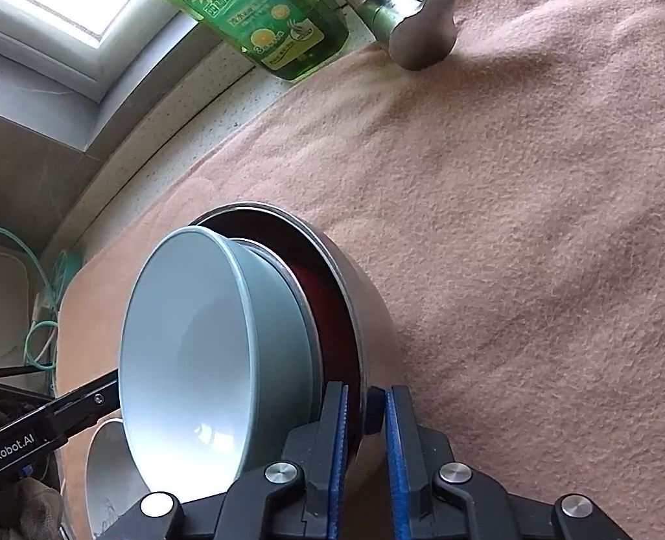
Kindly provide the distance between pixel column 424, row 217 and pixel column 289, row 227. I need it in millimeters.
Around 74 millimeters, point to point.

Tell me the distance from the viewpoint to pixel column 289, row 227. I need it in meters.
The camera is 0.154 meters from pixel column 289, row 227.

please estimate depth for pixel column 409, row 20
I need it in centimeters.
18.3 centimeters from the camera.

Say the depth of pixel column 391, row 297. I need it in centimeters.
I'd estimate 19.3 centimeters.

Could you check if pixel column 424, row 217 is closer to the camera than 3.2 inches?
no

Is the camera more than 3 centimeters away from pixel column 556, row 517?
yes

